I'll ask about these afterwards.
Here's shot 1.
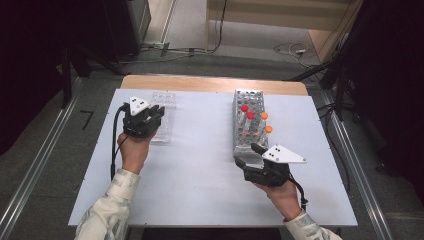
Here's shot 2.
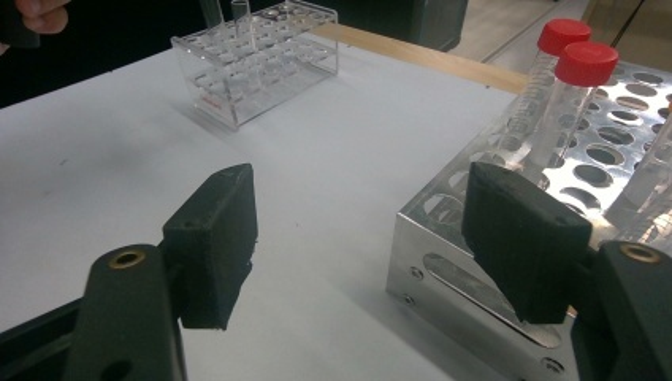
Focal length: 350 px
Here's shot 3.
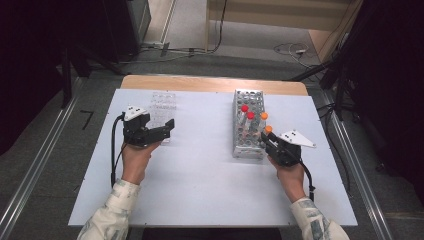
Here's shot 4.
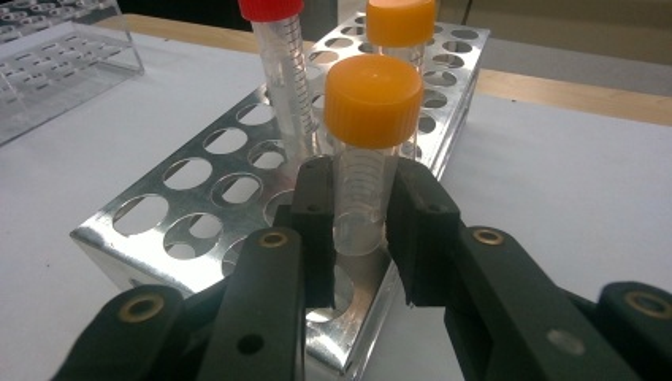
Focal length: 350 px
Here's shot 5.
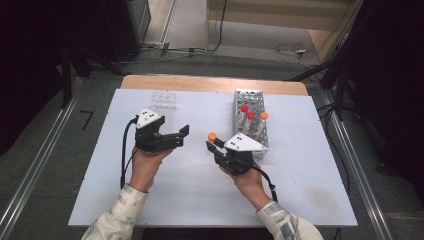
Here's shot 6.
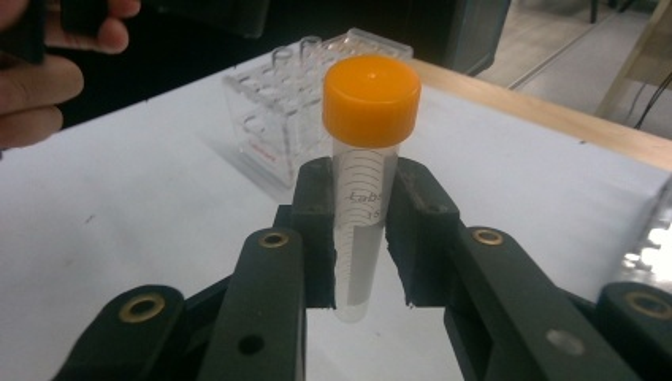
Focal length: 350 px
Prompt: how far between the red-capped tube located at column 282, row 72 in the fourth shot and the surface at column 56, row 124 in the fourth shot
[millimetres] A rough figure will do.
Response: 270 millimetres

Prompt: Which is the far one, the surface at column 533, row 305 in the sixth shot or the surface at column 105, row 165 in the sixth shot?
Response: the surface at column 105, row 165 in the sixth shot

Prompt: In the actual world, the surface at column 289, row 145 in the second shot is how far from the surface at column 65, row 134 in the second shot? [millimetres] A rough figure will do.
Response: 231 millimetres

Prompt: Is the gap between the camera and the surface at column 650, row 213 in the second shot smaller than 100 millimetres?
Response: no

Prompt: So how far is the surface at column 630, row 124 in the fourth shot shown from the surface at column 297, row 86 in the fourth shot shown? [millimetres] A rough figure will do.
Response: 299 millimetres

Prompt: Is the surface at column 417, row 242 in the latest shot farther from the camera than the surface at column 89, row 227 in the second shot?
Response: no

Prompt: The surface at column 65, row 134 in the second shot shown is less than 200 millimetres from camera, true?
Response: no

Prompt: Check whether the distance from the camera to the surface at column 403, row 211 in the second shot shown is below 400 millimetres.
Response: yes

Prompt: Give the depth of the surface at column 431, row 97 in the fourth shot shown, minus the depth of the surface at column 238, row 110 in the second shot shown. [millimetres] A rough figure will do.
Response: -170 millimetres

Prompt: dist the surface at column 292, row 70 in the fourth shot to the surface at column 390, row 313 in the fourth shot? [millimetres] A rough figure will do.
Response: 122 millimetres

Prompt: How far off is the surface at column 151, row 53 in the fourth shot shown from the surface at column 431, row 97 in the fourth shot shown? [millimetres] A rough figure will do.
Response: 359 millimetres

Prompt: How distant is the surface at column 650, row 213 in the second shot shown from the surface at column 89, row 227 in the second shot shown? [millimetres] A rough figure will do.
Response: 349 millimetres

